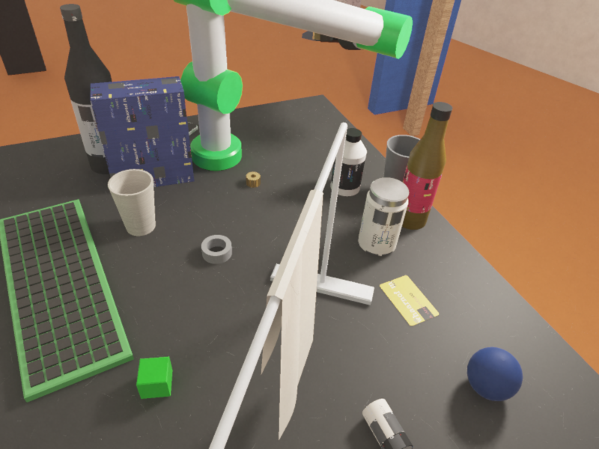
> Ranking the gear at (253,179) and the jar at (383,216) by distance from the camera, which comes out farther?
gear
> What depth would a depth sensor at the camera report for the bottle at (426,168) in cm?
76.4
> Is the cup at (136,203) further back in the scene than the surface at (268,194)?
nope
> Of the surface at (242,10) and the surface at (89,408), which sits deeper in the scene?
surface at (242,10)
